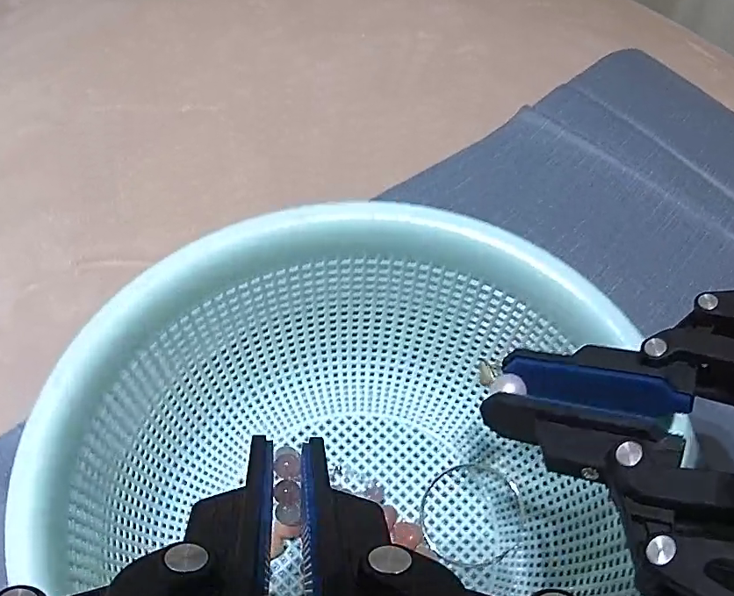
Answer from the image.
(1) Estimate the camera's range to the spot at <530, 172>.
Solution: 32.3 cm
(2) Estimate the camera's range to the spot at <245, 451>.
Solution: 20.8 cm
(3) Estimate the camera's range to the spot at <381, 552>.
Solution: 8.2 cm
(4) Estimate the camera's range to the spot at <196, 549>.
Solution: 7.8 cm
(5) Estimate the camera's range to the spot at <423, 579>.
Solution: 7.5 cm
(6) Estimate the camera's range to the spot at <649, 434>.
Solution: 12.4 cm
